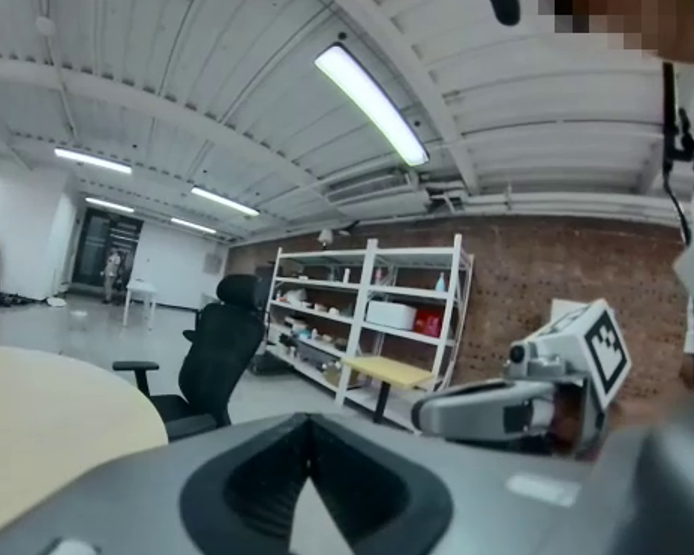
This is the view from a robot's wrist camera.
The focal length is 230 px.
Query: I need to know which is nearer the camera, point [156, 234] or point [236, 369].
[a] point [156, 234] [b] point [236, 369]
Result: b
Query: How far does the camera sit from point [376, 317]?
[a] 2.4 m [b] 1.6 m
Result: a
Query: Give me the range from the camera to point [126, 264].
[a] 7.4 m [b] 3.9 m
Result: b
